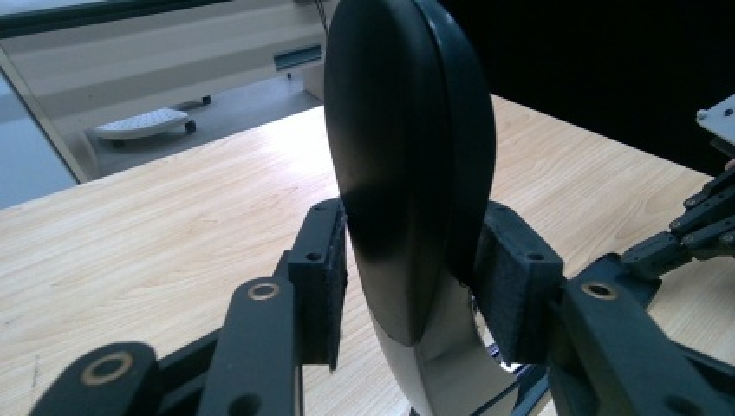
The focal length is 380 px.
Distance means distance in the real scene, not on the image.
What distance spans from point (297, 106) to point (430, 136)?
2.061 meters

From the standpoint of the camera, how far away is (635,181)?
43.0 cm

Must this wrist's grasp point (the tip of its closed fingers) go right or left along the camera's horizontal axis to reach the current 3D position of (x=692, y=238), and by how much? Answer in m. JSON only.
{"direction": "right", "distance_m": 0.227}

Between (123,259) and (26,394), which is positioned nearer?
(26,394)

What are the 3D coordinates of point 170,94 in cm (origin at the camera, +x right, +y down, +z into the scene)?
(-73.2, -42.0, 138.6)

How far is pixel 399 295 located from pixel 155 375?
0.051 m

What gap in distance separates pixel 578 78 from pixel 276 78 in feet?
5.906

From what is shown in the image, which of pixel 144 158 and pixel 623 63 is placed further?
pixel 144 158

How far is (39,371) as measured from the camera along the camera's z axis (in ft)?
0.937

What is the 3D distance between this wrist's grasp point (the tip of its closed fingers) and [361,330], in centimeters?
20.9

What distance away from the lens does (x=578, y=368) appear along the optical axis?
64mm

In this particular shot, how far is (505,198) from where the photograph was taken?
41.9 centimetres

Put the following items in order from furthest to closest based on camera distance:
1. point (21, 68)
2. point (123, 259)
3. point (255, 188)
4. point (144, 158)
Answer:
point (144, 158) → point (21, 68) → point (255, 188) → point (123, 259)

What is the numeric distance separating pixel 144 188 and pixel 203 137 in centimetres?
146.0

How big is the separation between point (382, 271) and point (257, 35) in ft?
5.205

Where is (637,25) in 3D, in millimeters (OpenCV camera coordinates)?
(623, -423, 865)

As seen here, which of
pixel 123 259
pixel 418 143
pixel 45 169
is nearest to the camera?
pixel 418 143

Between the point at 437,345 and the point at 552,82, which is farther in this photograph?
the point at 552,82

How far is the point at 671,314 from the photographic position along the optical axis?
29.6 centimetres

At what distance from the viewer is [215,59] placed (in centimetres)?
141.7

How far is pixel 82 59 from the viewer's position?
45.86 inches

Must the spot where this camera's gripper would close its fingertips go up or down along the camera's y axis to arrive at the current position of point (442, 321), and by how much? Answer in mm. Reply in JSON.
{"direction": "down", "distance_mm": 20}

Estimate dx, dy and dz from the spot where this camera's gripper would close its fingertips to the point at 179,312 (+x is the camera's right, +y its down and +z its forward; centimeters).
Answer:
(-17.2, 8.3, 20.8)

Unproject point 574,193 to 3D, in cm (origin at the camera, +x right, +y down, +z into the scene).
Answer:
(23.0, -1.6, 41.8)

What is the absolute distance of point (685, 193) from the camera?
409 millimetres

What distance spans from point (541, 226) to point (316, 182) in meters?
0.257

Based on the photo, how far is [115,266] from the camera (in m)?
0.369
